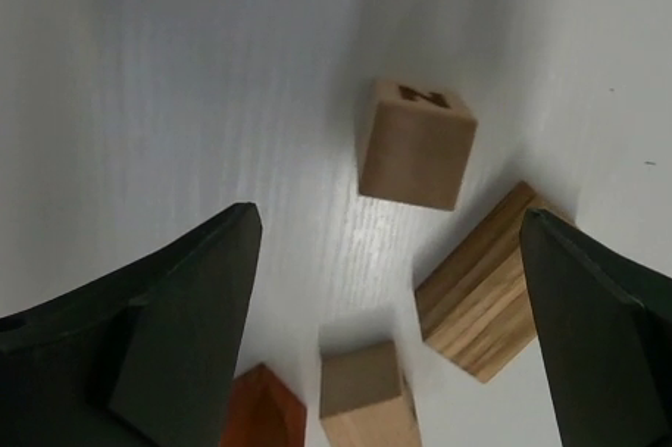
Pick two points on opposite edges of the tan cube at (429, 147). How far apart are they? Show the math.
Actual size ≈ 3.0 cm
Edges: (367, 135), (468, 156)
Apparent size = √((468 - 367)² + (156 - 135)²) = 103 px
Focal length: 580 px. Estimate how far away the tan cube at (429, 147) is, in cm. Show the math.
Distance from the camera = focal length · actual size / apparent size = 580 · 3.0 / 103 = 16.9 cm
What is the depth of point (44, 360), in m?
0.062
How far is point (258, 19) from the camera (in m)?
0.179
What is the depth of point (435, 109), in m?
0.163
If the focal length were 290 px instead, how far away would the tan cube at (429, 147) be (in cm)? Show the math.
Distance from the camera = focal length · actual size / apparent size = 290 · 3.0 / 103 = 8.4 cm
